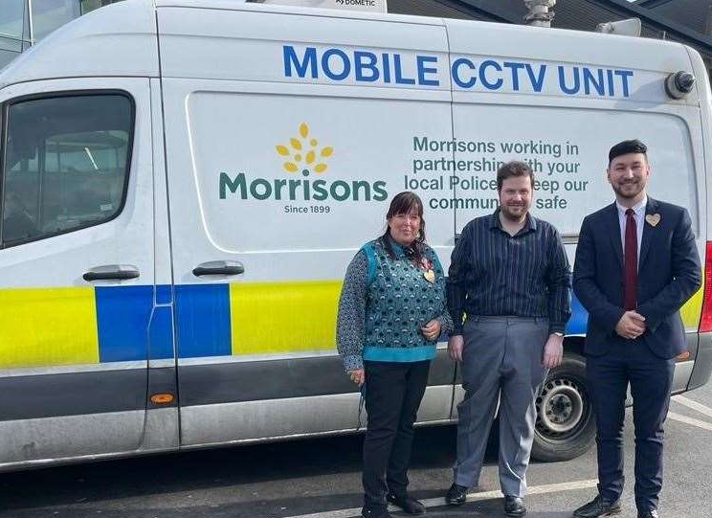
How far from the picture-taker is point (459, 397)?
4089mm

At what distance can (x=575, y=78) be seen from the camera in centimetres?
421

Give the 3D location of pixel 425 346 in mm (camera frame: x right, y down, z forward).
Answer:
(340, 428, 3365)

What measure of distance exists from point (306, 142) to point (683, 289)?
2023 millimetres

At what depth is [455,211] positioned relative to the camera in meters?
3.98

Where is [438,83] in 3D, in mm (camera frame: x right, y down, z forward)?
(471, -996, 3923)

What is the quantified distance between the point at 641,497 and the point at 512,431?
2.29ft

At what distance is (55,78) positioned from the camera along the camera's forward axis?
11.1 ft

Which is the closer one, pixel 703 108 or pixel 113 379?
pixel 113 379

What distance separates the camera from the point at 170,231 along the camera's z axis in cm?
346

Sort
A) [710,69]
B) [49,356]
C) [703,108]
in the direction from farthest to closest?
1. [710,69]
2. [703,108]
3. [49,356]

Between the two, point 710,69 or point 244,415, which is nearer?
point 244,415

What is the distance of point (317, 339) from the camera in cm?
373

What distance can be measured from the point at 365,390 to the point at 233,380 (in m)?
0.71

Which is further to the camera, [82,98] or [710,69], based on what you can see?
[710,69]

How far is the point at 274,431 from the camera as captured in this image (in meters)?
3.71

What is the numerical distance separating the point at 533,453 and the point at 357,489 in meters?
1.19

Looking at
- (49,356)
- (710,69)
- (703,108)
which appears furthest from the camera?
(710,69)

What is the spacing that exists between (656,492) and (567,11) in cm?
1952

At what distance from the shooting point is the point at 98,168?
3441mm

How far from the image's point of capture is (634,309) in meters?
3.38

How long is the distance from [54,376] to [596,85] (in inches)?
138

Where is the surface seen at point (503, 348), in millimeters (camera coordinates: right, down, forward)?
(763, 460, 3540)
